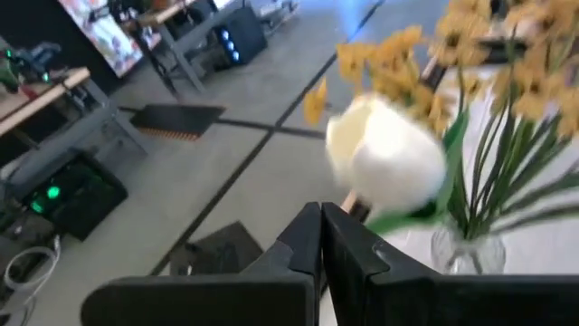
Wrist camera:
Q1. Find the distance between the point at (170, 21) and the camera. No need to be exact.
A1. Approx. 289 centimetres.

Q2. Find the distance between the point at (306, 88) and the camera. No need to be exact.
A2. Approx. 251 centimetres.

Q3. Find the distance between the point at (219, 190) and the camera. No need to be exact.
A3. Approx. 198 centimetres.

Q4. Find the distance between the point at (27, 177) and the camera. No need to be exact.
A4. Approx. 204 centimetres.

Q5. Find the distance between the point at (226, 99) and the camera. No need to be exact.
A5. Approx. 293 centimetres.

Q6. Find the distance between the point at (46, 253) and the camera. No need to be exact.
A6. Approx. 215 centimetres.

